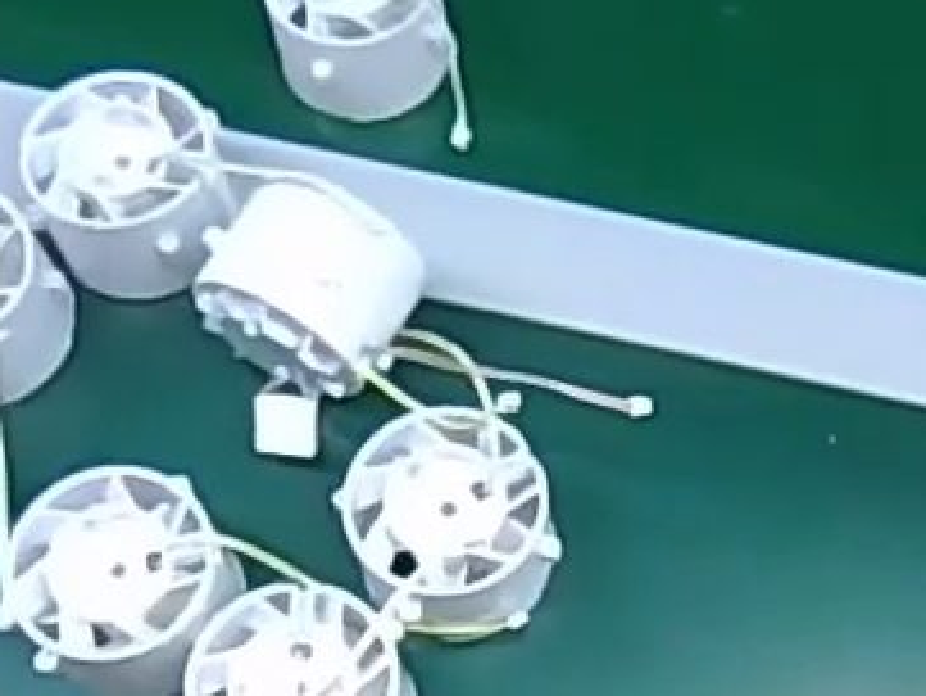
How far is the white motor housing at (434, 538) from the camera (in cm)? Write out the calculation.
Edge pixels: (446, 406), (448, 642)
Real size ≈ 6.0 cm
Size in pixels = √((448 - 446)² + (642 - 406)²) = 236 px
Focal length ≈ 1720 px
Depth = focal length · real size / size in pixels = 1720 · 6.0 / 236 = 43.7 cm
